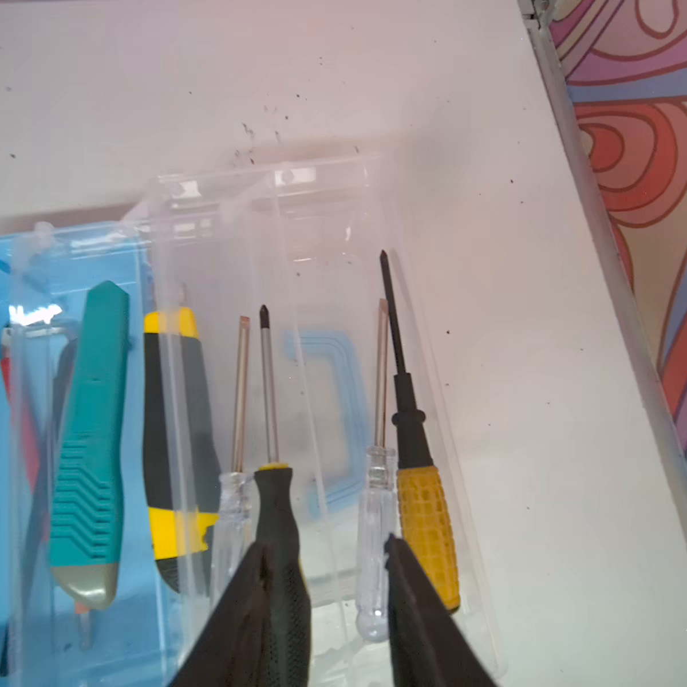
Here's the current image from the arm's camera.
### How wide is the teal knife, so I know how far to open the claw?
2.9 centimeters

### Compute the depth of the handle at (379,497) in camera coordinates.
17.3 centimeters

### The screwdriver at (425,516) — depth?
16.5 centimeters

